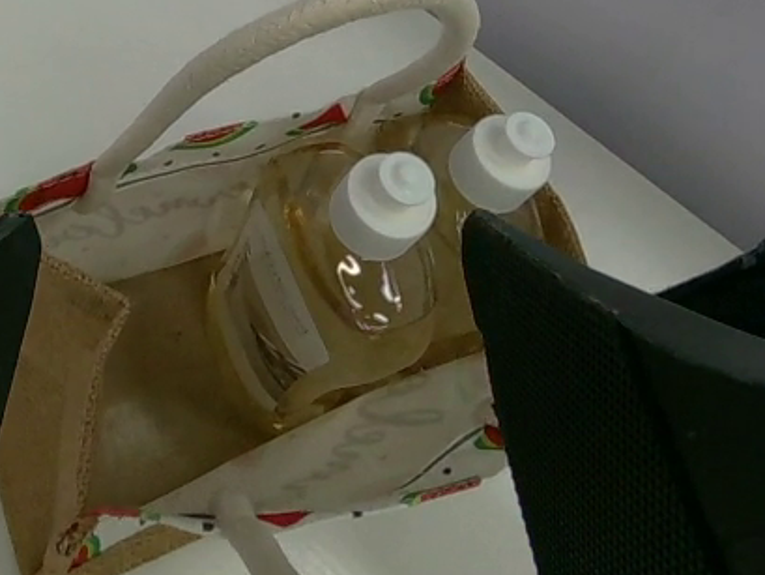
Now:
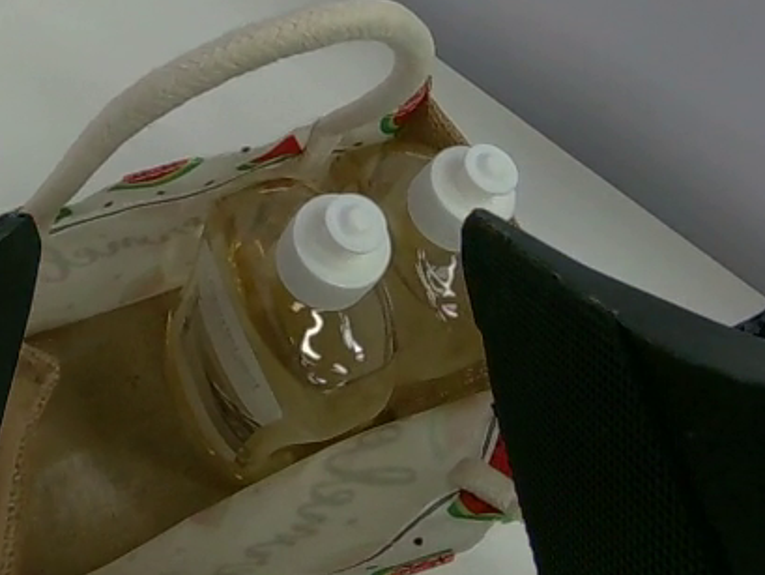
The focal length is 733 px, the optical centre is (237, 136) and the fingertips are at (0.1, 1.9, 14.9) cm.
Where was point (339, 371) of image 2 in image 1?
[380, 320]
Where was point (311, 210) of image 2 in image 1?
[365, 166]
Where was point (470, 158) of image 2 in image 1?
[511, 124]
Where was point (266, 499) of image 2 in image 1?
[302, 442]
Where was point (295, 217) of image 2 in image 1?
[347, 174]
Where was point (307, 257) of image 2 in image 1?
[361, 209]
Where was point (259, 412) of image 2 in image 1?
[305, 359]
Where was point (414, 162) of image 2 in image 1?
[453, 130]
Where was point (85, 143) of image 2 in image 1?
[149, 114]
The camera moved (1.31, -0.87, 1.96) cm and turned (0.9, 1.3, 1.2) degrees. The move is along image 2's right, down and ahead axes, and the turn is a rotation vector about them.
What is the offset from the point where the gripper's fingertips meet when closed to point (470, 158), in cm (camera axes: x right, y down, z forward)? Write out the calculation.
Same point in image 1: (511, 124)
Lens distortion: small
Without the rotation = (511, 124) rotated by (-0.9, -1.3, -1.2) degrees = (492, 130)
Disparity in y = 130 - 158 = -28 px
Pixels from centre = 130 - 136 = -6 px
Depth = (focal length * move down - pixels from centre * move ahead) / disparity = (733 * (-0.87) - (-6) * 1.96) / (-28) = (-637.71 - (-11.76)) / (-28) = -625.95 / (-28) = 22.4 cm
Right of the camera = (x - centre x) * depth / focal length = (470 - 237) * 22.4 / 733 = 7.1 cm
Down from the camera = (y - centre y) * depth / focal length = (158 - 136) * 22.4 / 733 = 0.7 cm
From the fingertips = (right, down, depth) - fingertips = (7.1, 0.7, 22.4) - (0.1, 1.9, 14.9) = (7.0, -1.2, 7.5) cm
Is that point where the fingertips would close? no
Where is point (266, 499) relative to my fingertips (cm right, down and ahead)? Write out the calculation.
Same point in image 1: (302, 442)
Lens distortion: small
Without the rotation = (302, 442) rotated by (-0.9, -1.3, -1.2) degrees = (292, 454)
Disparity in y = 454 - 499 = -45 px
Pixels from centre = 454 - 136 = 318 px
Depth = (focal length * move down - pixels from centre * move ahead) / disparity = (733 * (-0.87) - 318 * 1.96) / (-45) = (-637.71 - 623.28) / (-45) = -1260.99 / (-45) = 28.0 cm
Right of the camera = (x - centre x) * depth / focal length = (266 - 237) * 28.0 / 733 = 1.1 cm
Down from the camera = (y - centre y) * depth / focal length = (499 - 136) * 28.0 / 733 = 13.9 cm
From the fingertips = (right, down, depth) - fingertips = (1.1, 13.9, 28.0) - (0.1, 1.9, 14.9) = (1.0, 12.0, 13.1) cm
Is that point where the fingertips would close? no
